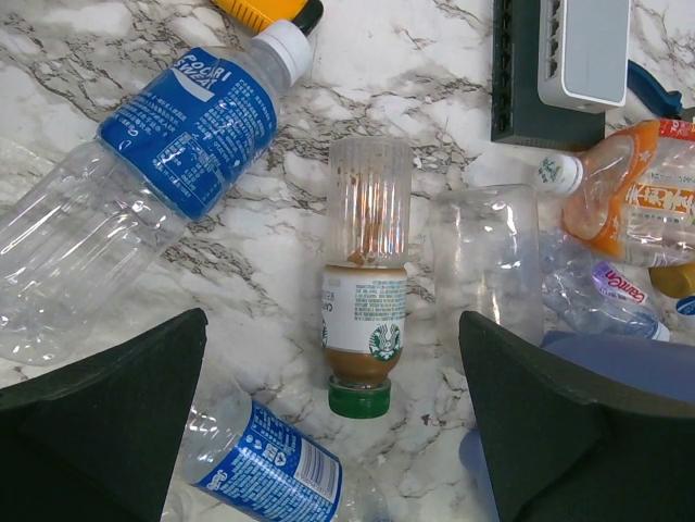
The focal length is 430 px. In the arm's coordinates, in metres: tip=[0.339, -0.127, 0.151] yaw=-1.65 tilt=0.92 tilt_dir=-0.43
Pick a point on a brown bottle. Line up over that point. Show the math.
Brown bottle: pixel (363, 296)
Spot straight below the gripper: (254, 289)
Offset right in the picture ≈ 0.052 m
Offset up in the picture ≈ -0.002 m
Picture right, in the arm's axes = (cos(yaw), sin(yaw)) = (cos(-1.65), sin(-1.65)) = (-0.079, -0.997)
Picture up, in the arm's axes = (-sin(yaw), cos(yaw)) = (0.997, -0.079)
Move = offset right * picture right + offset up * picture up = 0.052 * (-0.079, -0.997) + (-0.002) * (0.997, -0.079) = (-0.006, -0.052) m
New position = tip + move = (0.339, -0.127) + (-0.006, -0.052) = (0.333, -0.179) m
Length of the move = sqrt((-0.006)^2 + (-0.052)^2) = 0.052 m
Lined up before moving (within 0.02 m)? 0.052 >= 0.02, so no
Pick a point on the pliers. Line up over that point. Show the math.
Pliers: pixel (665, 102)
Spot straight below the gripper: (254, 289)
Offset right in the picture ≈ 0.376 m
Offset up in the picture ≈ 0.162 m
Picture right, in the arm's axes = (cos(yaw), sin(yaw)) = (cos(-1.65), sin(-1.65)) = (-0.079, -0.997)
Picture up, in the arm's axes = (-sin(yaw), cos(yaw)) = (0.997, -0.079)
Move = offset right * picture right + offset up * picture up = 0.376 * (-0.079, -0.997) + 0.162 * (0.997, -0.079) = (0.132, -0.388) m
New position = tip + move = (0.339, -0.127) + (0.132, -0.388) = (0.471, -0.515) m
Length of the move = sqrt(0.132^2 + (-0.388)^2) = 0.410 m
Lined up before moving (within 0.02 m)? 0.410 >= 0.02, so no
